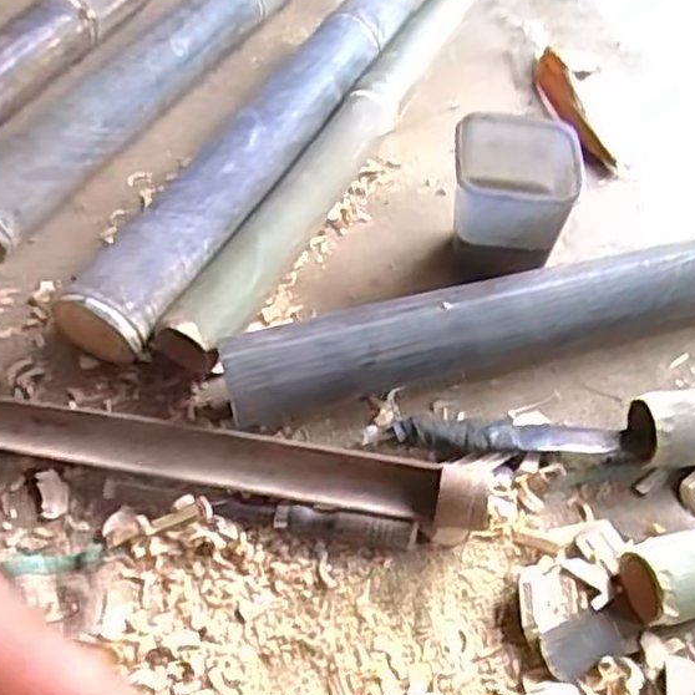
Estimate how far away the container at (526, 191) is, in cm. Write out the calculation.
Opposite edges: (518, 115), (519, 251)
Real size ≈ 12.9 cm
Apparent size = √((519 − 518)² + (251 − 115)²) = 136 px
Focal length ≈ 790 px
Depth = focal length × real size / apparent size = 790 × 12.9 / 136 = 74.9 cm
